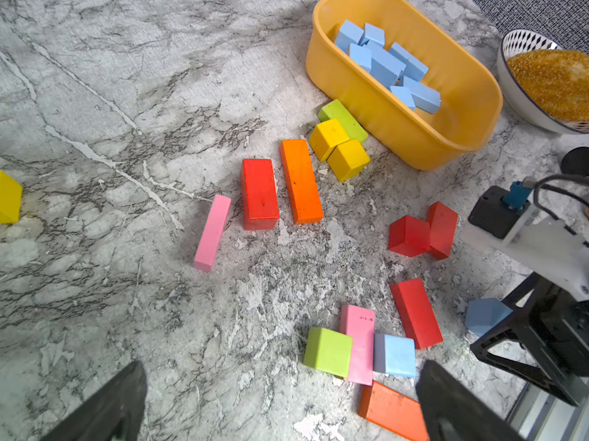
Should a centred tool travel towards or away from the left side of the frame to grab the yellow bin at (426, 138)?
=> away from
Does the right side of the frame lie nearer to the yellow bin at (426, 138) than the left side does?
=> yes
